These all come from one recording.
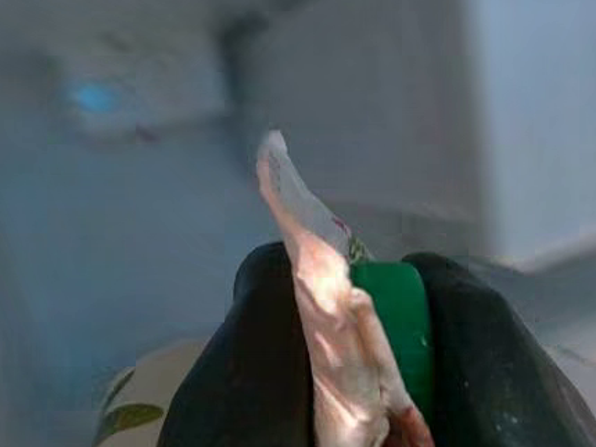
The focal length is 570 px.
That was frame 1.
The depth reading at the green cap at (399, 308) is 2.7 in.
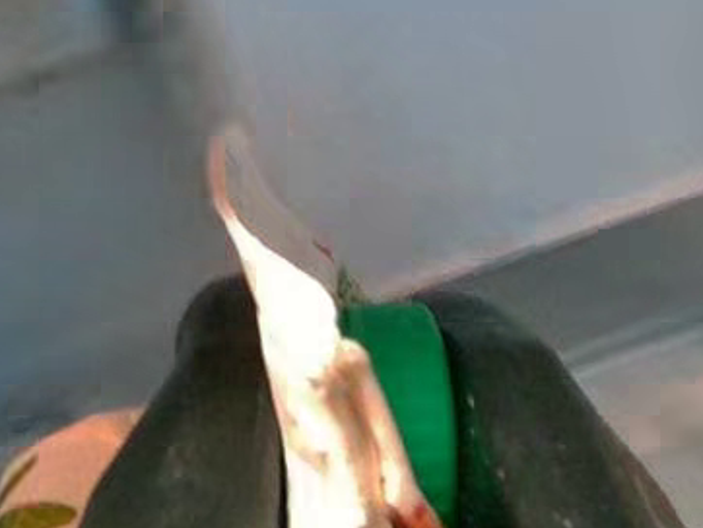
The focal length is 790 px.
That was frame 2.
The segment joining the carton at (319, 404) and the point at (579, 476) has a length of 0.8 in.
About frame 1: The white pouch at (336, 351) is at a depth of 2.4 in.
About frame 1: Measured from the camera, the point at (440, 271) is 3.0 in away.
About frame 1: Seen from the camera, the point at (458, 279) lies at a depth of 2.9 in.
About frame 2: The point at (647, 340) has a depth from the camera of 13.4 in.
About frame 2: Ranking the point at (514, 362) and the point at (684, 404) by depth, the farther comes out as the point at (684, 404).
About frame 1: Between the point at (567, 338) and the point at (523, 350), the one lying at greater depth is the point at (567, 338).
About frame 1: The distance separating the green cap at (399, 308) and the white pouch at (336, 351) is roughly 0.5 in.
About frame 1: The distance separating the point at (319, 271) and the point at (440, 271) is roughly 0.8 in.
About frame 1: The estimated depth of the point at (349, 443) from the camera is 2.3 in.
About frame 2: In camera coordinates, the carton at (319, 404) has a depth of 2.4 in.
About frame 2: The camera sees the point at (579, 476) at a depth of 2.4 in.
